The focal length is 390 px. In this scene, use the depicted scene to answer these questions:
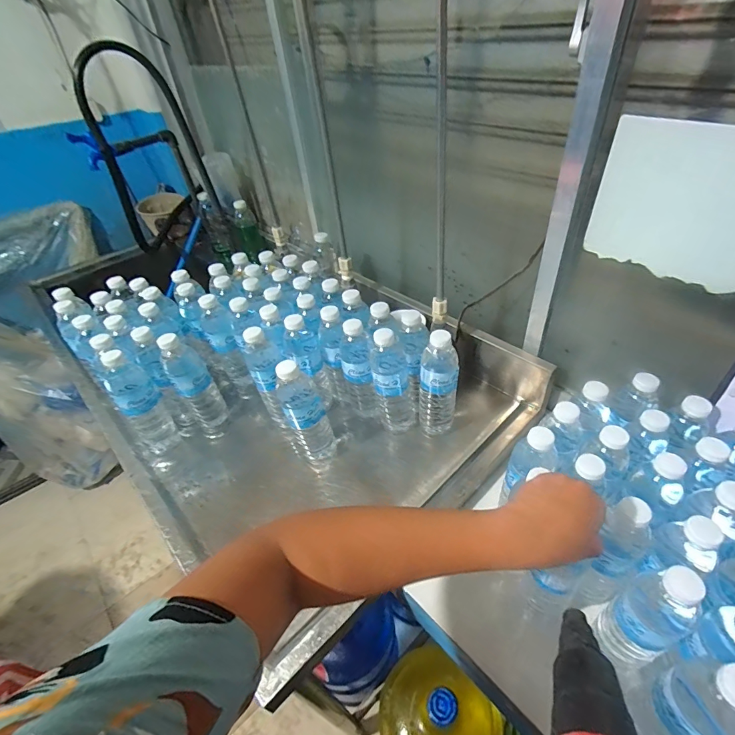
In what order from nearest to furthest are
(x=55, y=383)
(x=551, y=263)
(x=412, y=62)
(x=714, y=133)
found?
(x=714, y=133)
(x=551, y=263)
(x=412, y=62)
(x=55, y=383)

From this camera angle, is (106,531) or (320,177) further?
(106,531)

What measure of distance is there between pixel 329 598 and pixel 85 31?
1865 mm

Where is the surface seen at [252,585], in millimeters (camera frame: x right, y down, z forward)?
(-82, 159, 286)

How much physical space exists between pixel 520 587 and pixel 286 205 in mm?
1221

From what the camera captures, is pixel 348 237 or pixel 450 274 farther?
pixel 348 237

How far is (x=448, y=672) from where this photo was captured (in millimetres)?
788

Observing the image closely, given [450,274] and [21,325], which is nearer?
[450,274]

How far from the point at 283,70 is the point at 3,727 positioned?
3.544 feet

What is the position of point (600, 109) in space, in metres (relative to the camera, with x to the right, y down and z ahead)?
(0.279, -0.306, 0.461)

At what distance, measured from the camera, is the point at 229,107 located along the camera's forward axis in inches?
50.30

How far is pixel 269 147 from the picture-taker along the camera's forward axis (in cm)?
123.8

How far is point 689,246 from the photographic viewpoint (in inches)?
18.29

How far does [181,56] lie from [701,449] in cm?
177.3

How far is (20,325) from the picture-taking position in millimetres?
1520

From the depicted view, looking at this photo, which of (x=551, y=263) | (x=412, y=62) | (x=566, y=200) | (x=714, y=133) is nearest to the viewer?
(x=714, y=133)

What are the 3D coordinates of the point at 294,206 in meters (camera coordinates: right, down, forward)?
(-0.221, -0.498, 1.260)

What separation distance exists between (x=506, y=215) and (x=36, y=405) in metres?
1.76

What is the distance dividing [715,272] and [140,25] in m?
1.69

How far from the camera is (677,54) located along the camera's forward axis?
0.58 meters

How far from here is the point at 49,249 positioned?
147.6 centimetres

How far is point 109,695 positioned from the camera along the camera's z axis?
18.6cm

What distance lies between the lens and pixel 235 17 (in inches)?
56.82
